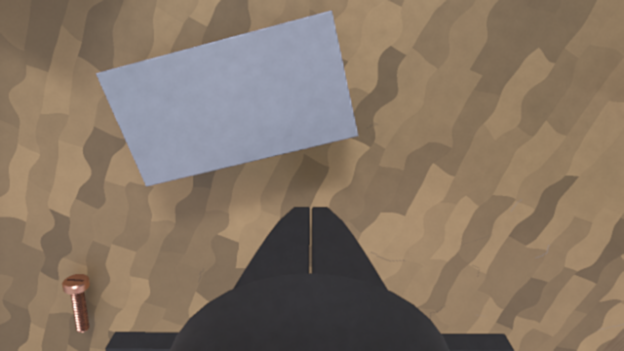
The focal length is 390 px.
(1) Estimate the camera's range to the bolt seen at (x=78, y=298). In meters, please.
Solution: about 0.193 metres
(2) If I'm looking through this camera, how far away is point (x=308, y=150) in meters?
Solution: about 0.173 metres
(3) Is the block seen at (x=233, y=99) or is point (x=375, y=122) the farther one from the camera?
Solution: point (x=375, y=122)
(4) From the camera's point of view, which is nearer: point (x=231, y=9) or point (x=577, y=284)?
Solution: point (x=231, y=9)
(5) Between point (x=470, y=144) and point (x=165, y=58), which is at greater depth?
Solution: point (x=470, y=144)
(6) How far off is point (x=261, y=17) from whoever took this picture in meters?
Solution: about 0.152 metres
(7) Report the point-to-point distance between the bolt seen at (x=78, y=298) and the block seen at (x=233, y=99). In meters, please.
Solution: about 0.135 metres
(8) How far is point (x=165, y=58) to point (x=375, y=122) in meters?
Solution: about 0.087 metres
